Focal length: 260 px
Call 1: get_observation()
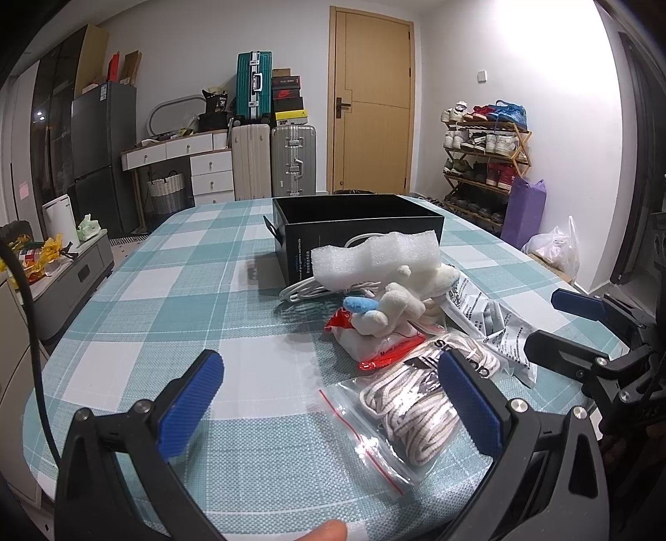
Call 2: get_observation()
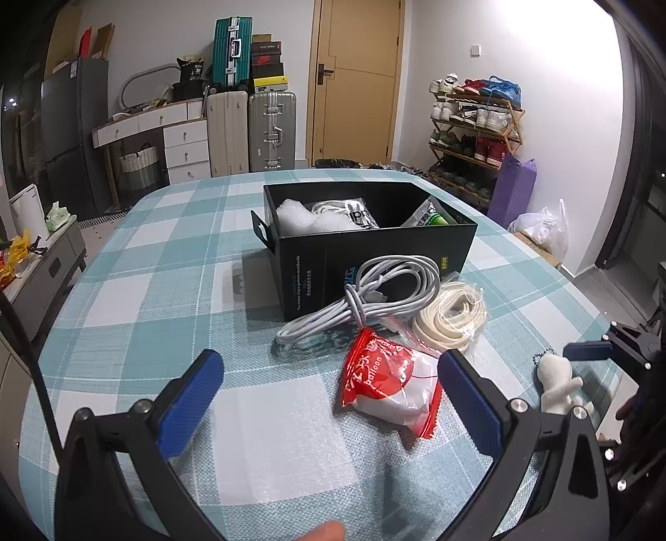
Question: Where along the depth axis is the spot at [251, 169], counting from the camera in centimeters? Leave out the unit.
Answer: 178.2

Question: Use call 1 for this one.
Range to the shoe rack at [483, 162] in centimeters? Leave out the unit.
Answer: 146.2

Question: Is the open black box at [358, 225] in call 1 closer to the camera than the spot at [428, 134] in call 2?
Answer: yes

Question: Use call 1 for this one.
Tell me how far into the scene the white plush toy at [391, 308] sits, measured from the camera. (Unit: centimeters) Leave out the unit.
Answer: 15.0

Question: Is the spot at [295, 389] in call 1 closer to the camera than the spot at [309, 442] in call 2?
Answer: no

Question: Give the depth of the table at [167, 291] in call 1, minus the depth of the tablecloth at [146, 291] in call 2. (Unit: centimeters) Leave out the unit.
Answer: 3.9

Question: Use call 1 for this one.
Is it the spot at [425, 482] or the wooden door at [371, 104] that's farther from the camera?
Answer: wooden door at [371, 104]

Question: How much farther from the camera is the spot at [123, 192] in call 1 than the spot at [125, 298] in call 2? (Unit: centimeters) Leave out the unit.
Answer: 135.0

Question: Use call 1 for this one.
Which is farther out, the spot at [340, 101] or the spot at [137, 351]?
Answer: spot at [340, 101]

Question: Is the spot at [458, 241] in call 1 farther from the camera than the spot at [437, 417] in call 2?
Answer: yes

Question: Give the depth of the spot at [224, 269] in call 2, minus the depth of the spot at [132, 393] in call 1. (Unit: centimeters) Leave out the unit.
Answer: 11.8

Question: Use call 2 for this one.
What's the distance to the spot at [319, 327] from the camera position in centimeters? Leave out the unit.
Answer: 15.6

